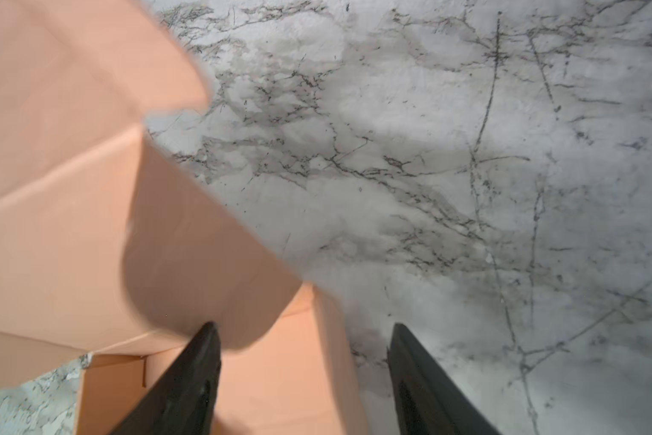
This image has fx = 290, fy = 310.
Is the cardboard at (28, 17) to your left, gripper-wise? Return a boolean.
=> True
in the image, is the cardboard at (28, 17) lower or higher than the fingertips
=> Higher
